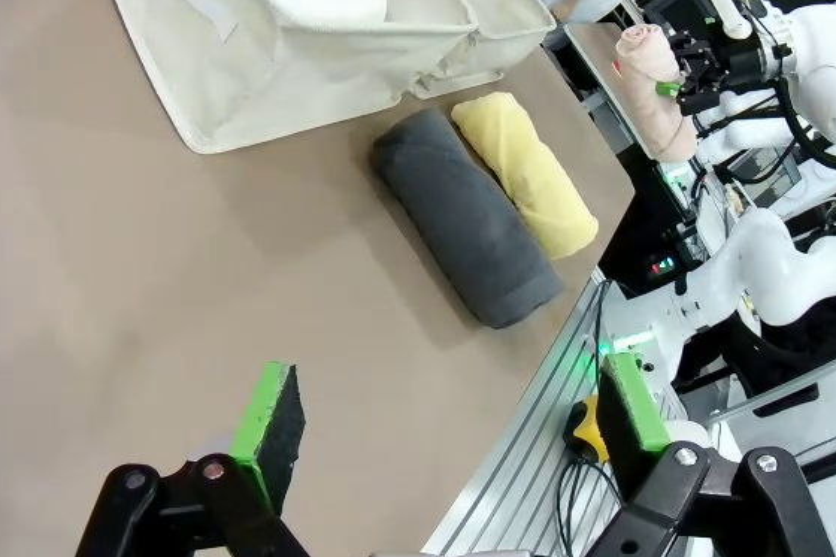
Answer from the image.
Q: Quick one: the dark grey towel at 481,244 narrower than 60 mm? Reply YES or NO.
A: NO.
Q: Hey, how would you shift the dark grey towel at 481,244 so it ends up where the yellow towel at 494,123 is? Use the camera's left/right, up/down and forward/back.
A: 27 mm right, 134 mm up and 156 mm forward.
